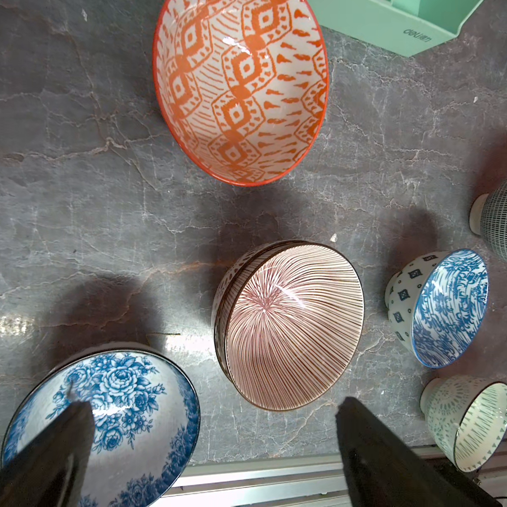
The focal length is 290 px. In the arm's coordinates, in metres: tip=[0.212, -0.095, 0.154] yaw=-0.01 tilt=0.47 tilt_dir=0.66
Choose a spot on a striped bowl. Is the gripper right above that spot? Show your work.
Striped bowl: pixel (288, 301)
Where the gripper would land: (146, 286)
Error right in the image: about 0.114 m
Error up in the image: about -0.017 m
Image right, in the arm's axes = (cos(yaw), sin(yaw)) = (cos(-0.01), sin(-0.01)) = (1.000, -0.010)
Image up, in the arm's axes = (-sin(yaw), cos(yaw)) = (0.010, 1.000)
Move = error right * image right + error up * image up = 0.114 * (1.000, -0.010) + (-0.017) * (0.010, 1.000) = (0.114, -0.018) m
Goal = tip + move = (0.212, -0.095) + (0.114, -0.018) = (0.326, -0.113) m
Distance to move = sqrt(0.114^2 + (-0.018)^2) = 0.115 m
Lined up (within 0.02 m)? 0.115 >= 0.02, so no
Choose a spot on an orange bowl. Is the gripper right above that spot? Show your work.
Orange bowl: pixel (240, 53)
Where the gripper would land: (146, 286)
Error right in the image: about 0.071 m
Error up in the image: about 0.162 m
Image right, in the arm's axes = (cos(yaw), sin(yaw)) = (cos(-0.01), sin(-0.01)) = (1.000, -0.010)
Image up, in the arm's axes = (-sin(yaw), cos(yaw)) = (0.010, 1.000)
Move = error right * image right + error up * image up = 0.071 * (1.000, -0.010) + 0.162 * (0.010, 1.000) = (0.073, 0.161) m
Goal = tip + move = (0.212, -0.095) + (0.073, 0.161) = (0.285, 0.066) m
Distance to move = sqrt(0.073^2 + 0.161^2) = 0.177 m
Lined up (within 0.02 m)? 0.177 >= 0.02, so no
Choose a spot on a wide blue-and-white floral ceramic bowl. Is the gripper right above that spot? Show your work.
Wide blue-and-white floral ceramic bowl: pixel (136, 388)
Where the gripper would land: (146, 286)
Error right in the image: about -0.012 m
Error up in the image: about -0.074 m
Image right, in the arm's axes = (cos(yaw), sin(yaw)) = (cos(-0.01), sin(-0.01)) = (1.000, -0.010)
Image up, in the arm's axes = (-sin(yaw), cos(yaw)) = (0.010, 1.000)
Move = error right * image right + error up * image up = -0.012 * (1.000, -0.010) + (-0.074) * (0.010, 1.000) = (-0.013, -0.074) m
Goal = tip + move = (0.212, -0.095) + (-0.013, -0.074) = (0.199, -0.169) m
Distance to move = sqrt((-0.013)^2 + (-0.074)^2) = 0.075 m
Lined up (within 0.02 m)? 0.075 >= 0.02, so no
